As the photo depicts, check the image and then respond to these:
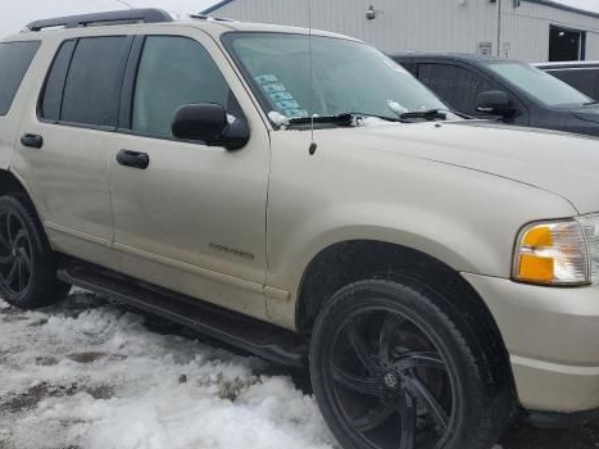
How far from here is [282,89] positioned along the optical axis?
10.2 ft

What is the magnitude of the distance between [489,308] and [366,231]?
1.75 ft

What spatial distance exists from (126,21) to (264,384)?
7.30 ft

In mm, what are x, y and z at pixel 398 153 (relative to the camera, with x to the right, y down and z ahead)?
(382, -275, 2530)

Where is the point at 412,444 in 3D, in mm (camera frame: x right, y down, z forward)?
(432, 841, 2523)

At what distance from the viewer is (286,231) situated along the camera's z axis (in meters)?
2.74

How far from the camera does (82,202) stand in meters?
3.84

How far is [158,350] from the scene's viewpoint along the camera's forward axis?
3.86 metres

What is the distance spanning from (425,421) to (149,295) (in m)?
1.66

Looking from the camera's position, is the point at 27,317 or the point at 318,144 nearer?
the point at 318,144

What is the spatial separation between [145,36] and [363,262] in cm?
190

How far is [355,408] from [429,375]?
374mm

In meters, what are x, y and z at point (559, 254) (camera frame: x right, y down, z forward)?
(0.84, 0.10, 2.10)

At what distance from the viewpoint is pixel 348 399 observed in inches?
107

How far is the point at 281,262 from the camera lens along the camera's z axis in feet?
9.15

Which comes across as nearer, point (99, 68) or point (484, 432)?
point (484, 432)

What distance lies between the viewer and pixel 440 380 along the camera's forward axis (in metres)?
2.49

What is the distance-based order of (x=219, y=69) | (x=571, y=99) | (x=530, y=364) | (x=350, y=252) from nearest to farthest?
(x=530, y=364), (x=350, y=252), (x=219, y=69), (x=571, y=99)

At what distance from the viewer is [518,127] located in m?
3.13

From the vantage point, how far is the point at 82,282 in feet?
13.1

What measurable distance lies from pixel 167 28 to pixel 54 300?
212 centimetres

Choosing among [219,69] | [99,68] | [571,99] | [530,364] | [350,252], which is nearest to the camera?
[530,364]

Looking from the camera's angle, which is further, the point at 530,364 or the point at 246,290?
the point at 246,290
